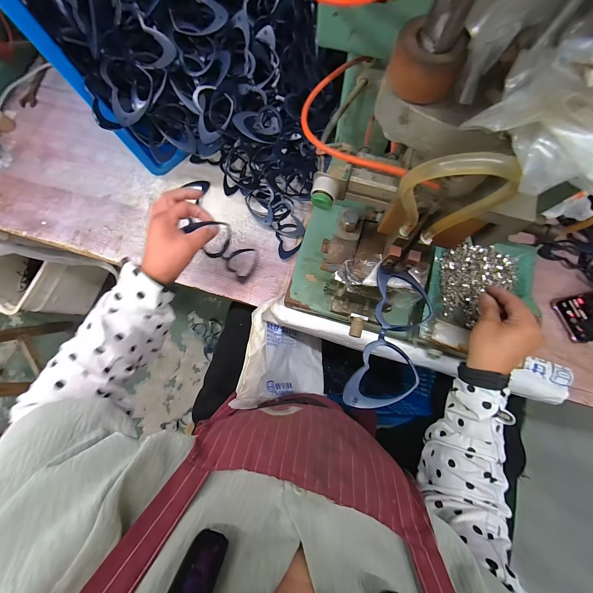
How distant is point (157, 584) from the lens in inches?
5.84

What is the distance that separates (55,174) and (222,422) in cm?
62.5

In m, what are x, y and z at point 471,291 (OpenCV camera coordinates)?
(0.272, -0.007, 0.396)

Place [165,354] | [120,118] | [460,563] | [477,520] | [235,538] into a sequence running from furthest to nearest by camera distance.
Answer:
[165,354] > [120,118] > [477,520] > [460,563] > [235,538]

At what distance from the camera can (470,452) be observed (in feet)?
1.021

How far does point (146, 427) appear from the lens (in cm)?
109.4

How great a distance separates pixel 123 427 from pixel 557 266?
720 mm

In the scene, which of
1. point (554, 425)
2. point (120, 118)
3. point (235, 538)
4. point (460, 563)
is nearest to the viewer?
point (235, 538)

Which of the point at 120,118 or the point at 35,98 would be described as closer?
the point at 120,118

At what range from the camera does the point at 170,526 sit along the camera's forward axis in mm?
178

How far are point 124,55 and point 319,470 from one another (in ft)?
1.800

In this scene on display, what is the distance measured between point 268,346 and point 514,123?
0.447m

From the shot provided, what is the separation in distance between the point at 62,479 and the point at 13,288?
154.5 centimetres

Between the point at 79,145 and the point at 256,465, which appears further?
the point at 79,145

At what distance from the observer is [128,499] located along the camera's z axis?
181 mm

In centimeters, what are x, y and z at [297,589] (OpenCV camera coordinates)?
(0.1, 19.6, 17.0)

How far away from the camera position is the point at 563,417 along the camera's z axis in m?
0.838

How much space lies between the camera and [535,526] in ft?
2.781

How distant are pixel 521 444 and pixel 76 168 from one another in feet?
5.508

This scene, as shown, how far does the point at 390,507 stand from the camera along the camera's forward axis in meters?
0.234

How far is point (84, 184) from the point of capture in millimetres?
526

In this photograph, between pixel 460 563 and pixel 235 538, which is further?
pixel 460 563

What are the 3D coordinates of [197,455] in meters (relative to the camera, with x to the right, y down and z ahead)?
(-0.091, 0.146, 0.234)
